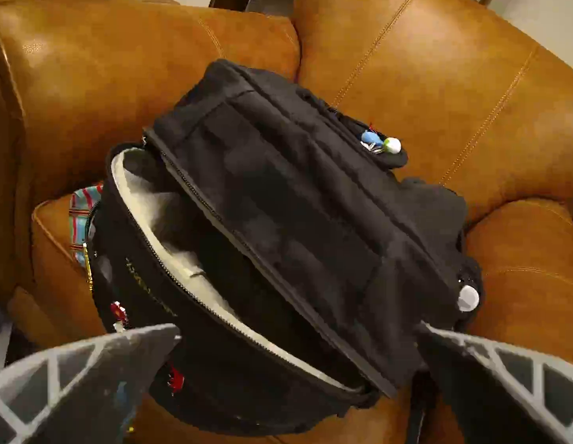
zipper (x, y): 217,318
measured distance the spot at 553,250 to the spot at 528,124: 280 mm
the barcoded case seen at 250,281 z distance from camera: not in frame
